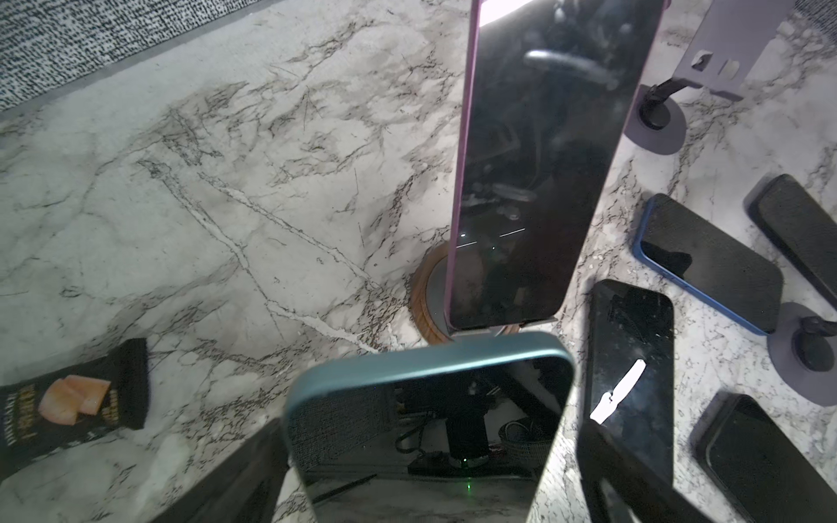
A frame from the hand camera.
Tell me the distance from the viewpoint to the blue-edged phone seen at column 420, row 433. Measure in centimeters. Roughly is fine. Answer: 7cm
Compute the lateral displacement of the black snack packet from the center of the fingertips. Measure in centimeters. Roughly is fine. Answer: left by 20cm
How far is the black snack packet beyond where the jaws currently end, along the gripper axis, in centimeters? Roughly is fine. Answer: 5cm
